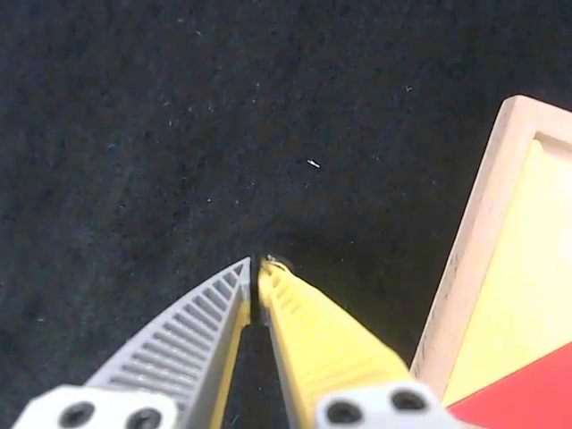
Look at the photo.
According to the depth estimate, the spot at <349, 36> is 13.7 cm from the camera.
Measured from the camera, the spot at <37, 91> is 13.4 cm away.
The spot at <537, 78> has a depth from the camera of 14.0 cm.
